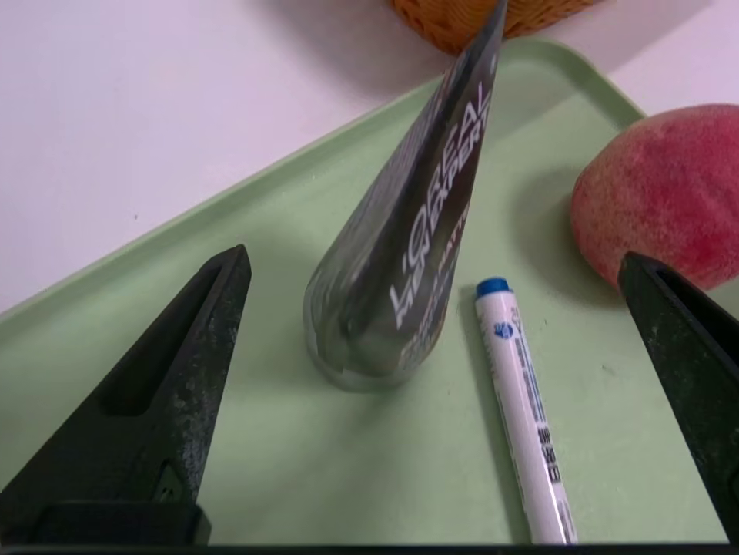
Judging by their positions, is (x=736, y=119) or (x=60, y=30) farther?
(x=60, y=30)

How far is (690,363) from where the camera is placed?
0.294 feet

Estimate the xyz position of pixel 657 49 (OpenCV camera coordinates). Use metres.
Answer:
(0.170, -0.134, 0.282)

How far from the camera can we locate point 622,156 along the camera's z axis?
0.590ft

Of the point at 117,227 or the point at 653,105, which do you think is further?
the point at 653,105

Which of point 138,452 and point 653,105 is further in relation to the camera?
point 653,105

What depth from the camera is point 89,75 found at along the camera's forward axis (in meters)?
0.238

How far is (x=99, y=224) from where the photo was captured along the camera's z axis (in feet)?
0.683

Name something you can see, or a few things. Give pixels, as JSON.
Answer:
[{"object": "tube", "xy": [402, 255]}]

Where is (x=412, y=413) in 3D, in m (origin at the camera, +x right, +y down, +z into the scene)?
(0.017, 0.052, 0.188)

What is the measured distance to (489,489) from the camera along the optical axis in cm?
18.0

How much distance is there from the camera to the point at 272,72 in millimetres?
247

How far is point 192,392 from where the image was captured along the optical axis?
0.087m

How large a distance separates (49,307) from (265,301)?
0.077 m

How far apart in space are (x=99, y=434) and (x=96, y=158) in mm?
184

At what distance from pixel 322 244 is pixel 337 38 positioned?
121 millimetres

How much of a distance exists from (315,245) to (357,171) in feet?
0.136

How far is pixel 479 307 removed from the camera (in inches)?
7.69
